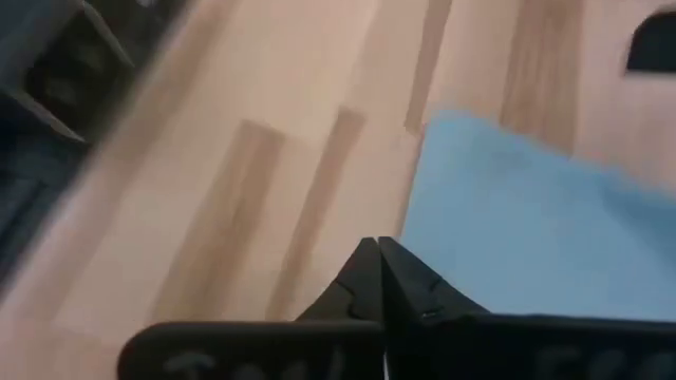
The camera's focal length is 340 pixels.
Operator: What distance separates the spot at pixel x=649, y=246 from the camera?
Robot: 17.6 cm
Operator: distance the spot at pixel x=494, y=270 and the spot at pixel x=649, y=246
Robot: 9.0 cm
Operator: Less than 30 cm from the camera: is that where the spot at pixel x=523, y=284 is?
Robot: yes
